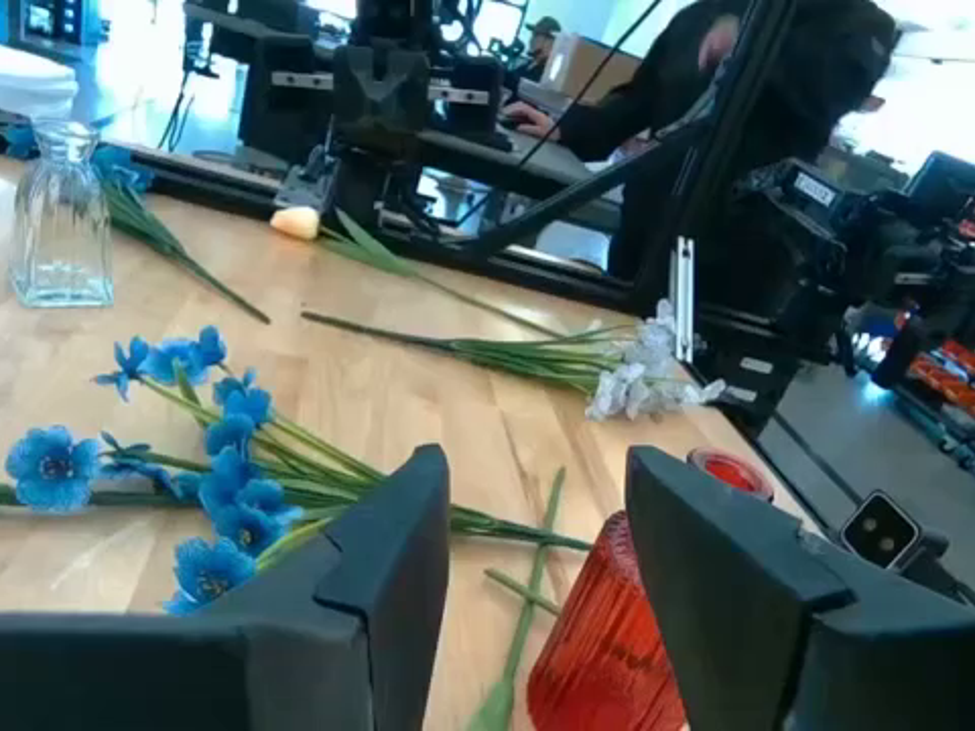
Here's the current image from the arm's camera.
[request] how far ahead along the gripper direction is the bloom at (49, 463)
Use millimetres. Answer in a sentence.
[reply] The gripper's remaining advance to be level with the bloom at (49, 463) is 144 millimetres.
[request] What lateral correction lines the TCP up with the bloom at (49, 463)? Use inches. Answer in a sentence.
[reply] The side offset from the fingertips to the bloom at (49, 463) works out to 7.4 inches left.
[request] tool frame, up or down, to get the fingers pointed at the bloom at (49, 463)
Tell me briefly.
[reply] It's down in the gripper's frame.
